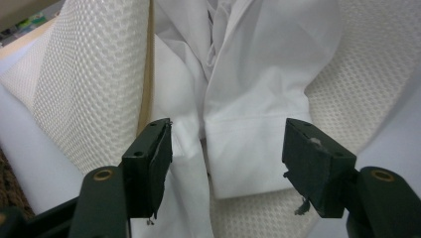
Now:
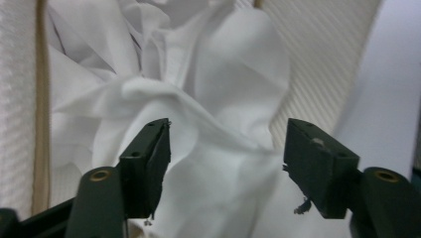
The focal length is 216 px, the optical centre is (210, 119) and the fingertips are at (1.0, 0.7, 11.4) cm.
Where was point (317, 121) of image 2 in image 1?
[368, 100]
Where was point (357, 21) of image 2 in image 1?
out of view
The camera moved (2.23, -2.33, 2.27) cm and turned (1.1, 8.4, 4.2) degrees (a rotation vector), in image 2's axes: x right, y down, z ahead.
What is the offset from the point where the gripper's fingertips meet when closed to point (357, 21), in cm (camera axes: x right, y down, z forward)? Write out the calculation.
Same point in image 1: out of view, so can't triangulate
Depth by eye ≈ 12.5 cm
Right of the camera = (x - centre x) * depth / focal length = (357 - 210) * 12.5 / 216 = 8.5 cm
Down from the camera = (y - centre y) * depth / focal length = (21 - 119) * 12.5 / 216 = -5.7 cm
From the fingertips = (right, down, depth) - fingertips = (8.5, -5.7, 12.5) - (1.0, 0.7, 11.4) = (7.5, -6.4, 1.1) cm
Between the fingers? no
